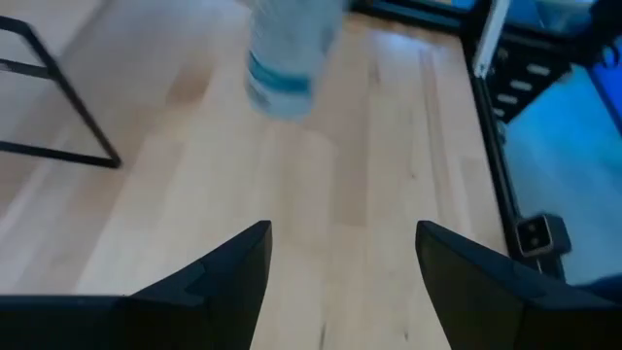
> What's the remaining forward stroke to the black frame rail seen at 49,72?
Around 6.0 in to go.
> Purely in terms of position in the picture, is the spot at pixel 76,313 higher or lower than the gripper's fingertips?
In the picture, the spot at pixel 76,313 appears lower than the gripper's fingertips.
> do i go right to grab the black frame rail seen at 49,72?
no
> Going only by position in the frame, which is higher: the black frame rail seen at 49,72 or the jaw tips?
The black frame rail seen at 49,72 is higher in the frame.
